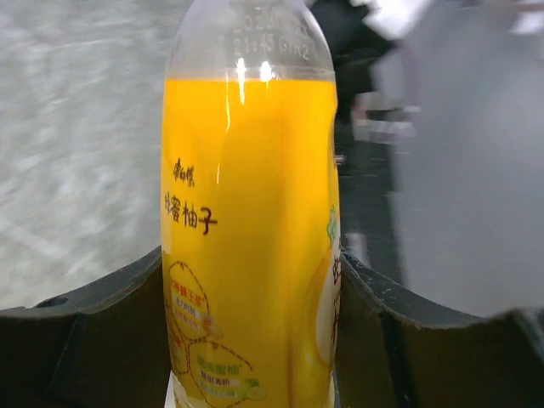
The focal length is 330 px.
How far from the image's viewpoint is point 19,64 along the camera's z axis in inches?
16.11

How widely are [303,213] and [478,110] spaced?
19.39 inches

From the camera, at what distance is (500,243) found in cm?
38.4

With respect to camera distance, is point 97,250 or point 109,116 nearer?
point 97,250

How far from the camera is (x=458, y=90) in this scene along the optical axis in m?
0.472

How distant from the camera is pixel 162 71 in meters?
0.430

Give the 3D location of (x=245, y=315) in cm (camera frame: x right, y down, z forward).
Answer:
(-0.6, 2.6, 8.0)

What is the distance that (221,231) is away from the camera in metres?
0.077

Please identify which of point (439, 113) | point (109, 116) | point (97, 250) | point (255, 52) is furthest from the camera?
point (439, 113)

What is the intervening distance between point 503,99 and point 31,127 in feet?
2.044

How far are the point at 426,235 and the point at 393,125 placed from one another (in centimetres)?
15.0

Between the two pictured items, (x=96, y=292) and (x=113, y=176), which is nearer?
(x=96, y=292)

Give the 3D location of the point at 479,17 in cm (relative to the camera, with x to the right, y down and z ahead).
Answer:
(34.5, -31.1, 54.3)

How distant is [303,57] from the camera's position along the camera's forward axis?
7.4 centimetres

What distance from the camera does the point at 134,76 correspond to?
0.422m

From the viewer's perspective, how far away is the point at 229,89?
0.232 ft

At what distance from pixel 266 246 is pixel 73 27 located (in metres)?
0.515

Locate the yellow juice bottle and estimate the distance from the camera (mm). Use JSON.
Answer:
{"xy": [247, 170], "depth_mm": 74}
